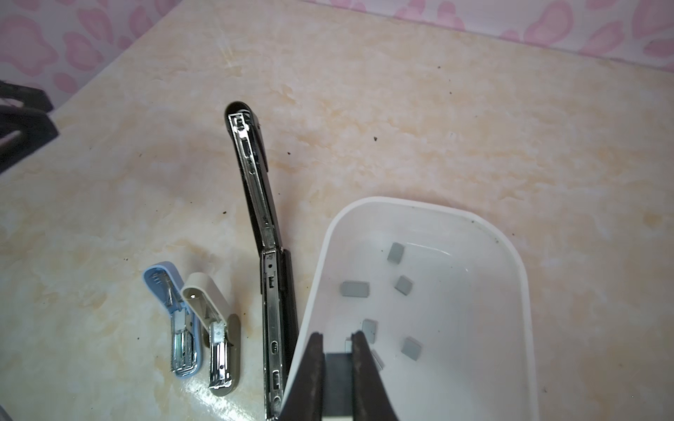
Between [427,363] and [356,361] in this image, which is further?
[427,363]

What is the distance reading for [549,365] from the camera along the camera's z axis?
0.211 meters

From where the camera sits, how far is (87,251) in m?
0.302

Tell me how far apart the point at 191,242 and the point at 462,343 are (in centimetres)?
31.9

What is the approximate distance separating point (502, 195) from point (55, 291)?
1.807 ft

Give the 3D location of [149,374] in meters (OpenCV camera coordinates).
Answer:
(-0.190, 0.157, 0.242)

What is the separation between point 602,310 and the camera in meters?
0.224

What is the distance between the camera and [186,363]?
0.233 meters

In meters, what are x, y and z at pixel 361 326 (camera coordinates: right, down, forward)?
(0.026, 0.109, 0.237)

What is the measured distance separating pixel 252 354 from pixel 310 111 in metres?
0.311

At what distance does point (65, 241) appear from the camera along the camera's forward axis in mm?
312

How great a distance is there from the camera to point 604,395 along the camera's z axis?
7.80 inches

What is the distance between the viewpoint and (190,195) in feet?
1.059

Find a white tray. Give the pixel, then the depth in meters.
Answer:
(449, 302), 0.237 meters

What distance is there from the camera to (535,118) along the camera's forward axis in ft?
1.059

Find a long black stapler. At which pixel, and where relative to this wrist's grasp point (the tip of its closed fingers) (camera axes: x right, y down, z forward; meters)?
[268, 291], offset (-0.066, 0.026, 0.143)

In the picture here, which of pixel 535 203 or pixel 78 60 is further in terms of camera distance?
pixel 78 60

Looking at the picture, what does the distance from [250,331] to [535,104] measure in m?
0.461

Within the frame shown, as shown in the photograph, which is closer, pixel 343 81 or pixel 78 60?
pixel 343 81
